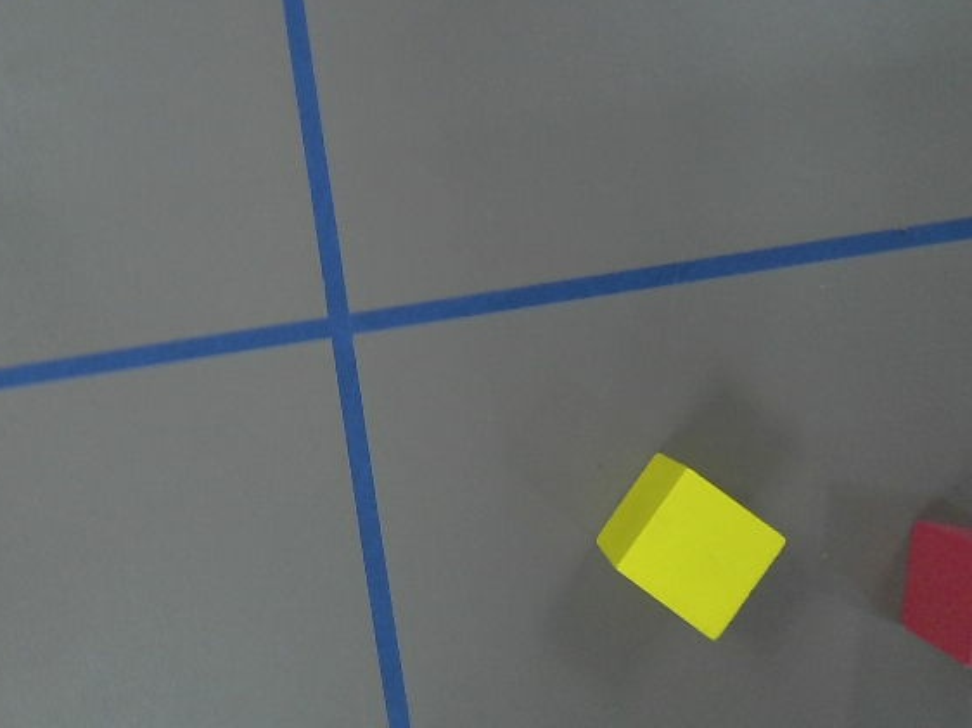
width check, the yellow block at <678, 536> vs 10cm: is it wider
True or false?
False

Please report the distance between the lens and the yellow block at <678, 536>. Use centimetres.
33cm

